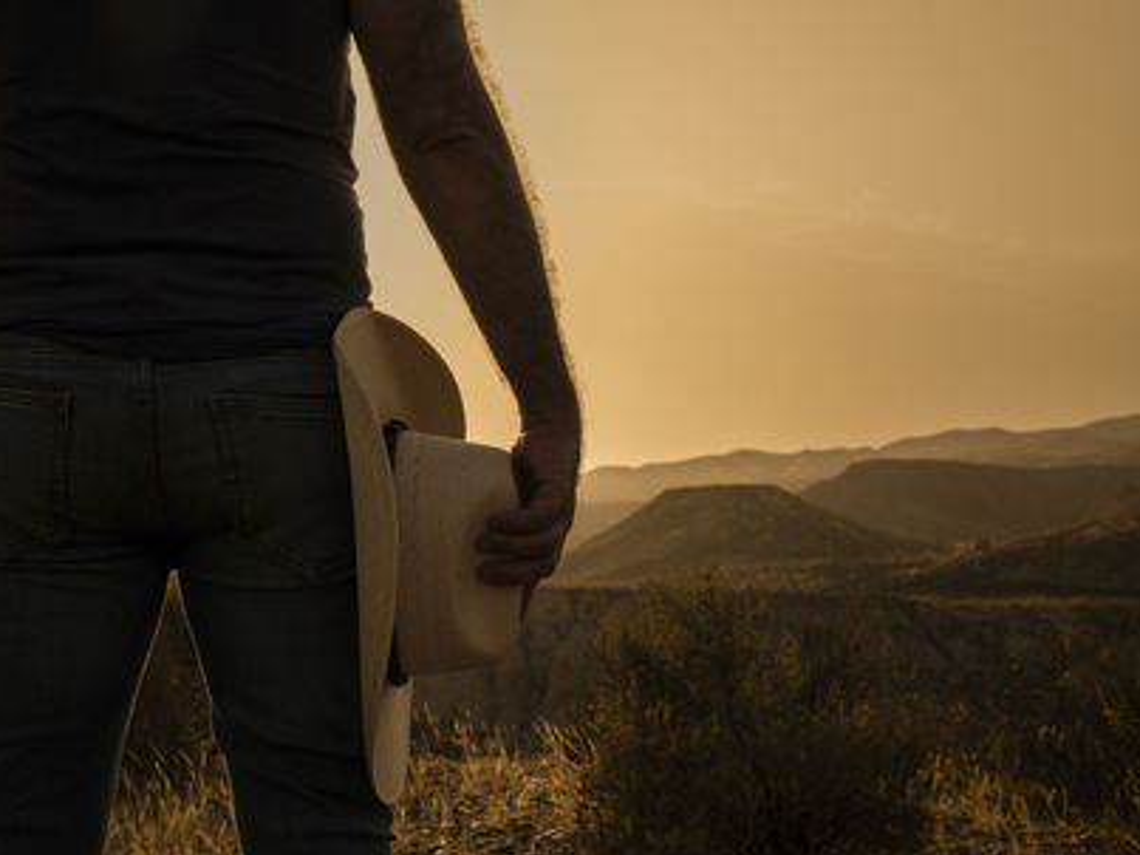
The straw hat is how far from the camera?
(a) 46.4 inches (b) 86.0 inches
a
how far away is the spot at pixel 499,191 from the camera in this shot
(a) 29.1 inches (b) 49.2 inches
b
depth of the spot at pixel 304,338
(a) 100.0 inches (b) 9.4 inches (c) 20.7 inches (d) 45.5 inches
d
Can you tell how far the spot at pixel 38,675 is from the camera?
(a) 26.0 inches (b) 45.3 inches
b
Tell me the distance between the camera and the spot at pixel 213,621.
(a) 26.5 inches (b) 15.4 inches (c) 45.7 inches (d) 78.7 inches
c
